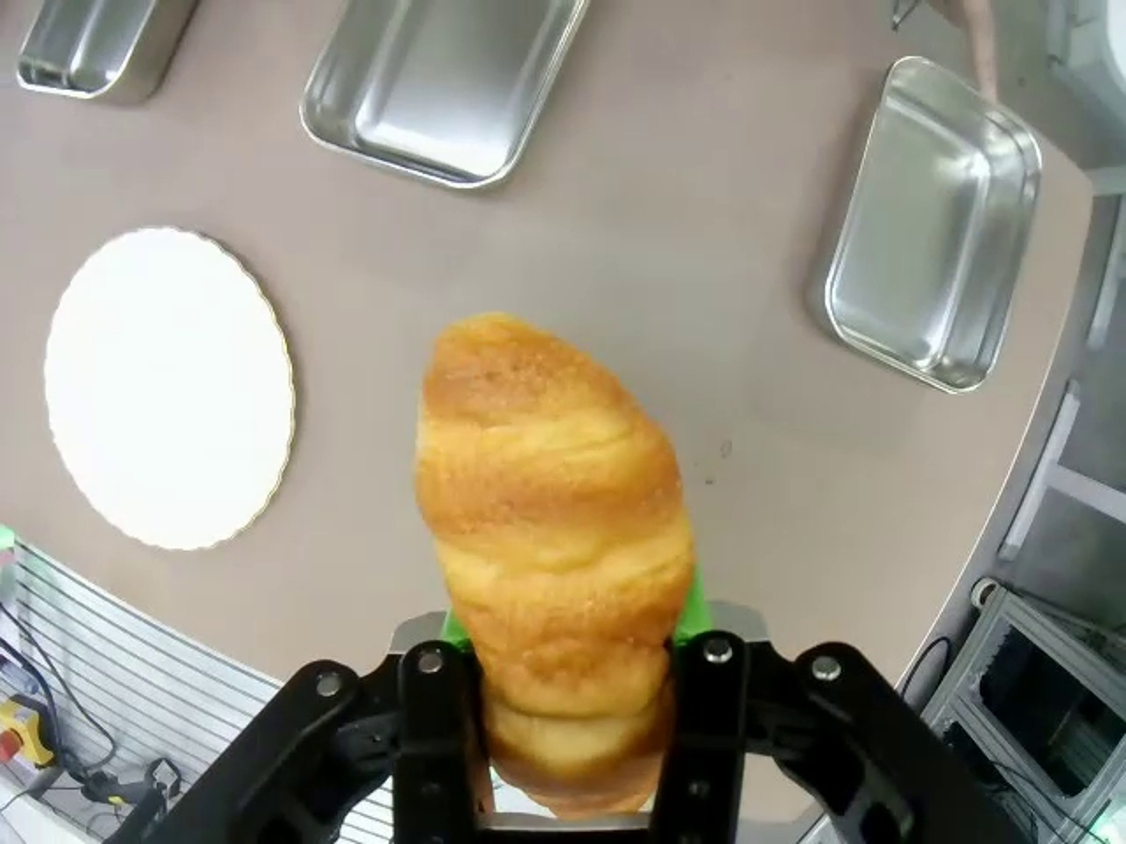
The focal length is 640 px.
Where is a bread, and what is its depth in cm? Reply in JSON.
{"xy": [555, 530], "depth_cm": 9.7}
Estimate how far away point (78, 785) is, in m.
0.627
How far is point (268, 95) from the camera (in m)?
0.338
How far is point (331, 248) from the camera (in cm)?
35.9
